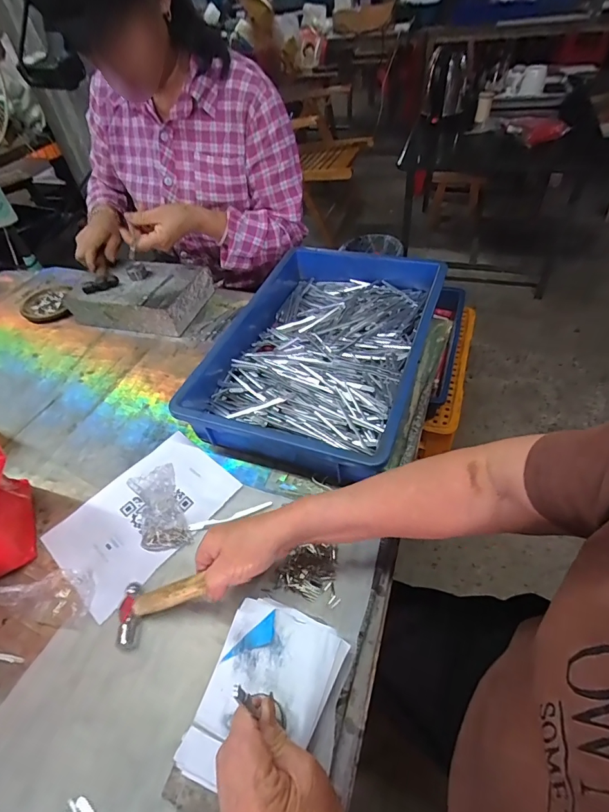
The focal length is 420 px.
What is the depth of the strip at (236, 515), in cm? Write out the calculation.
Edges: (188, 529), (272, 503)
True size ≈ 10.8 cm
Size in pixels = √((272 − 188)² + (529 − 503)²) = 88 px
Distance = focal length × true size ÷ size in pixels = 420 × 10.8 ÷ 88 = 51.5 cm
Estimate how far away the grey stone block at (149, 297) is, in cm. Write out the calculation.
Edges: (71, 288), (204, 306)
True size ≈ 26.2 cm
Size in pixels = √((204 − 71)² + (306 − 288)²) = 134 px
Distance = focal length × true size ÷ size in pixels = 420 × 26.2 ÷ 134 = 82.1 cm
